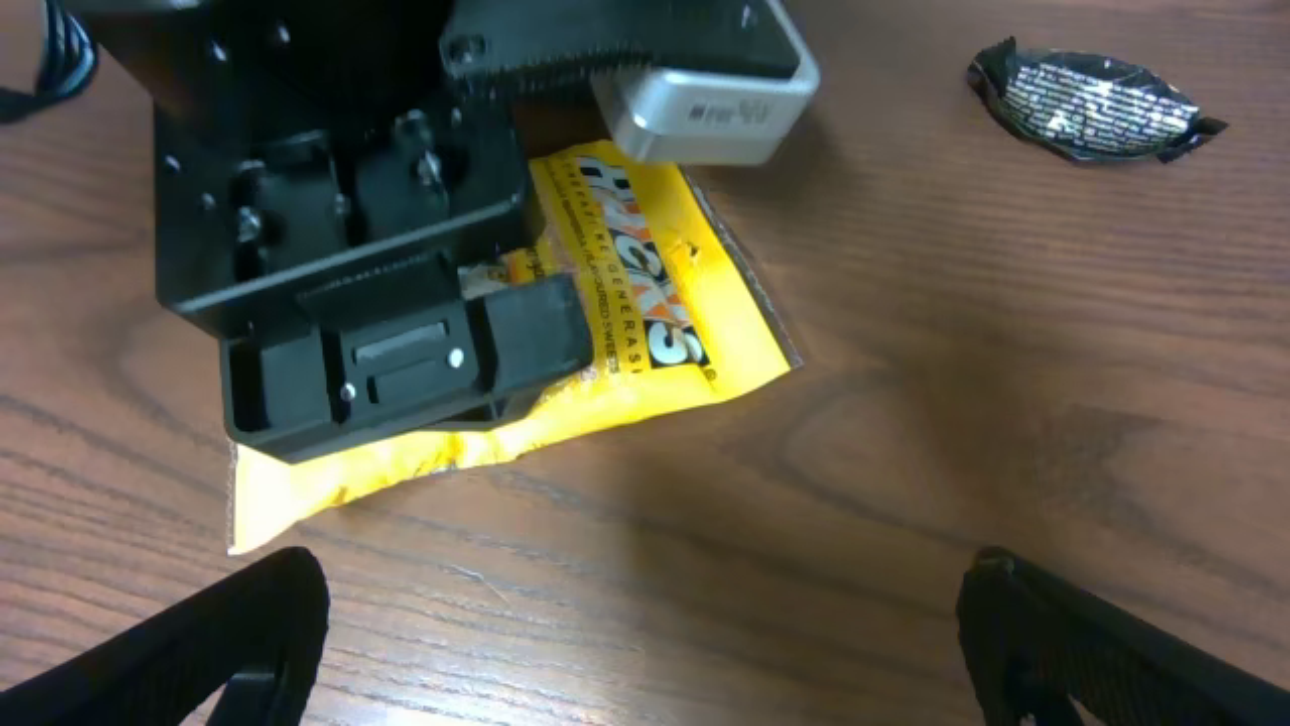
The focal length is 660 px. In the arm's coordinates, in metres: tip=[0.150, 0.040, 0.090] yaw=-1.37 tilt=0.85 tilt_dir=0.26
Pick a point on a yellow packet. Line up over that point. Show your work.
Yellow packet: pixel (692, 341)
Spot straight below the gripper: (661, 624)
Gap right in the picture ≈ 0.011 m
Gap up in the picture ≈ 0.077 m
Picture right, in the arm's axes = (cos(yaw), sin(yaw)) = (cos(-1.37), sin(-1.37)) = (0.199, -0.980)
Picture up, in the arm's axes = (-sin(yaw), cos(yaw)) = (0.980, 0.199)
Move = gap right × picture right + gap up × picture up = 0.011 × (0.199, -0.980) + 0.077 × (0.980, 0.199) = (0.078, 0.005) m
Goal = tip + move = (0.150, 0.040) + (0.078, 0.005) = (0.228, 0.045) m
Length of the move = √(0.078² + 0.005²) = 0.078 m
Lined up to begin with (within 0.02 m)? 0.078 ≥ 0.02, so no
